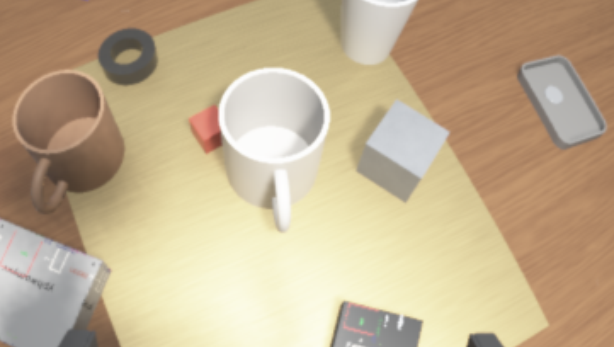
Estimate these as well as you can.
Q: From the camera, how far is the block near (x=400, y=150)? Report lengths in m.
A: 0.453 meters.
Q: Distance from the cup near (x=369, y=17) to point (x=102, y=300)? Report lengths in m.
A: 0.330 meters.
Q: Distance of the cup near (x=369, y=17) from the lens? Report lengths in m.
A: 0.477 meters.
